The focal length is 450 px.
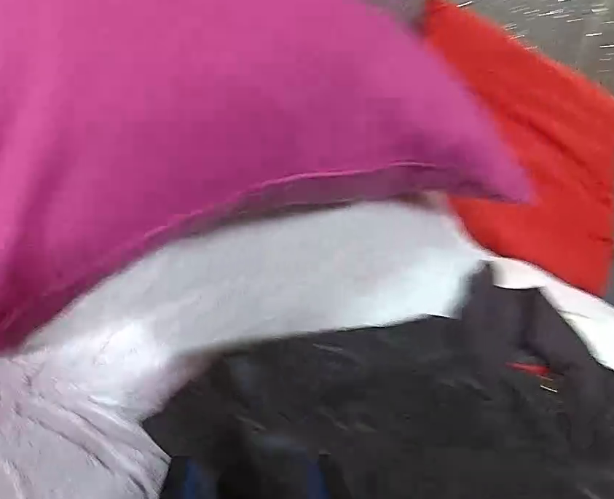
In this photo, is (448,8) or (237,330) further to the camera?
(448,8)

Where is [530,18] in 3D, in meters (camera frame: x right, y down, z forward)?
(0.400, -0.430, 0.648)

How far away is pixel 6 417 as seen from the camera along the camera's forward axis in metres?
0.15

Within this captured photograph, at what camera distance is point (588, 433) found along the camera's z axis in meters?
0.24

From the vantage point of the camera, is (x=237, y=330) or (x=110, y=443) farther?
(x=237, y=330)

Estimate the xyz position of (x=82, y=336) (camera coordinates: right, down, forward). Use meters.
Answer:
(-0.119, 0.043, 0.214)

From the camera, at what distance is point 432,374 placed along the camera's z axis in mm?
249

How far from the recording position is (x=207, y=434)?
171mm

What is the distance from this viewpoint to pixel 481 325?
31.7cm

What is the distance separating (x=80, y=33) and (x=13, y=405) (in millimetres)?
175

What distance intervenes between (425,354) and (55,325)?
0.22m

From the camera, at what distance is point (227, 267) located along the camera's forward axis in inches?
11.80

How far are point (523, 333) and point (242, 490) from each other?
0.883 feet

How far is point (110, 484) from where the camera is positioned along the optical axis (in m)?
0.15

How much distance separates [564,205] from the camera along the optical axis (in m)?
0.63

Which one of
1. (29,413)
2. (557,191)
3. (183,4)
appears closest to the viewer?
(29,413)

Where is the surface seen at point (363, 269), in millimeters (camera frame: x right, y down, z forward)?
(44, 15, 344)

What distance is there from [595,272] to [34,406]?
79.4cm

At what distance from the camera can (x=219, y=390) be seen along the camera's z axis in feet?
0.63

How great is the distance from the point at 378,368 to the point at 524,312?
187 mm

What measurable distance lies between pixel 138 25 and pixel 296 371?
0.19 meters

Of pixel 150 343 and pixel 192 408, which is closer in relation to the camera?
pixel 192 408

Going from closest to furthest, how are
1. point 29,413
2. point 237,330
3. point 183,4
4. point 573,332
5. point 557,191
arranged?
point 29,413 → point 183,4 → point 237,330 → point 573,332 → point 557,191
